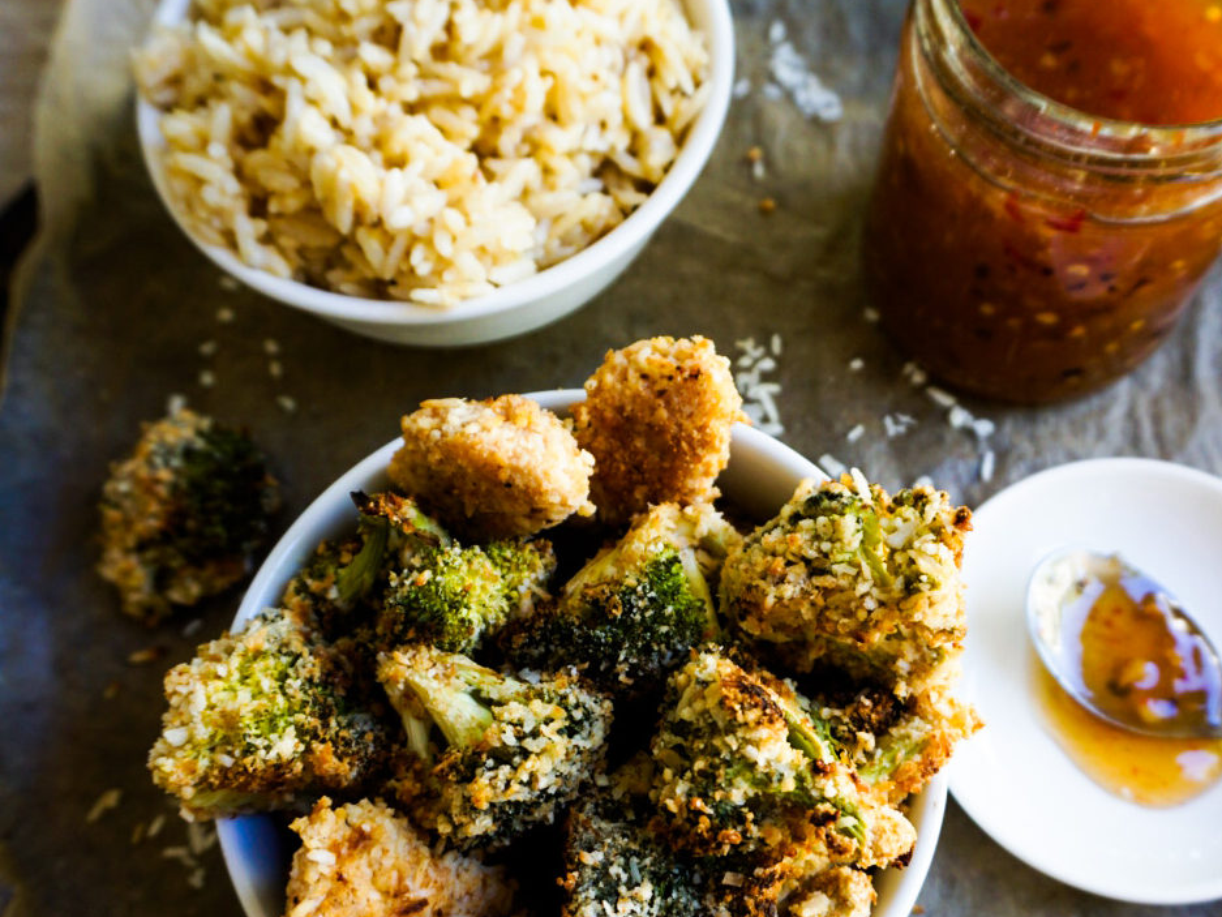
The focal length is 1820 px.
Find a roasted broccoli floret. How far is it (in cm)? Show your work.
Pixel: (419, 579)
Edges: (298, 575), (544, 582)
Size in pixels = √((544 − 298)² + (582 − 575)²) = 246 px
Actual size ≈ 4.5 cm
Depth = focal length × actual size / size in pixels = 1820 × 4.5 / 246 = 33.3 cm
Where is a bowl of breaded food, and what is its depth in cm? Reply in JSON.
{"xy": [584, 750], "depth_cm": 31.4}
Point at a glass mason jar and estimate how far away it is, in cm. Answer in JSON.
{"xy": [1053, 179], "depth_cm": 35.9}
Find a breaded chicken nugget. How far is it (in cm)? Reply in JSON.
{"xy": [374, 901], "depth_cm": 30.8}
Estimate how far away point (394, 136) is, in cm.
37.5
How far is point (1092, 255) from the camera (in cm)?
37.4
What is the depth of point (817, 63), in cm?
47.3
